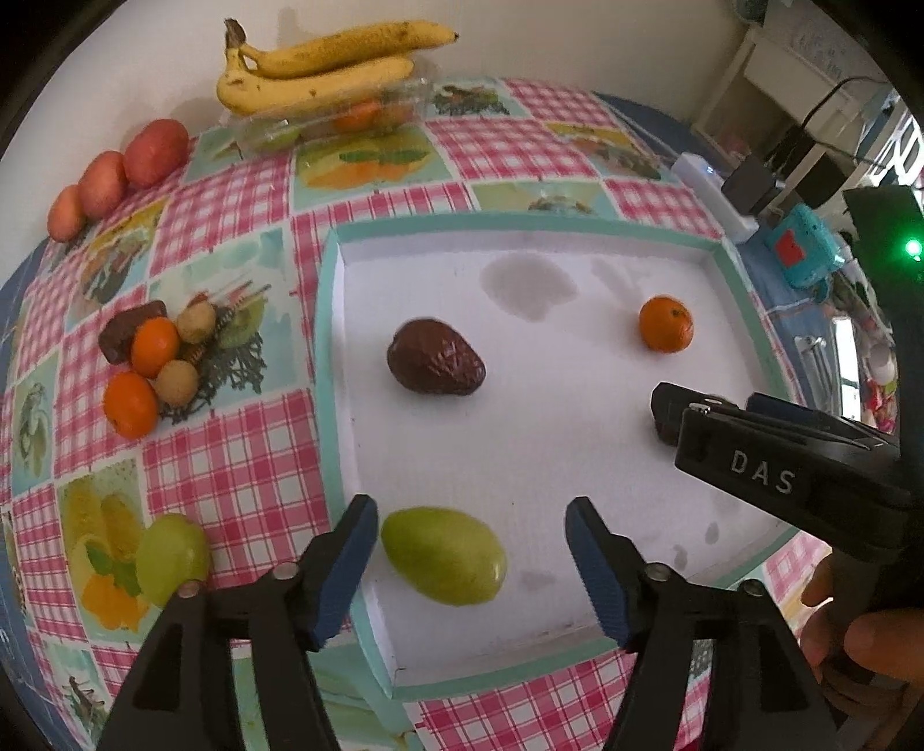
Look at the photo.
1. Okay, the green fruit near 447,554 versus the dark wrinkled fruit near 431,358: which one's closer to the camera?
The green fruit
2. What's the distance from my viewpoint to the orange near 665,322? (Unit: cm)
18.2 cm
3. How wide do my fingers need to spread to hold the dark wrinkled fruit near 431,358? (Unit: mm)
44 mm
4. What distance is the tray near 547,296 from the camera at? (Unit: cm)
20.5 cm
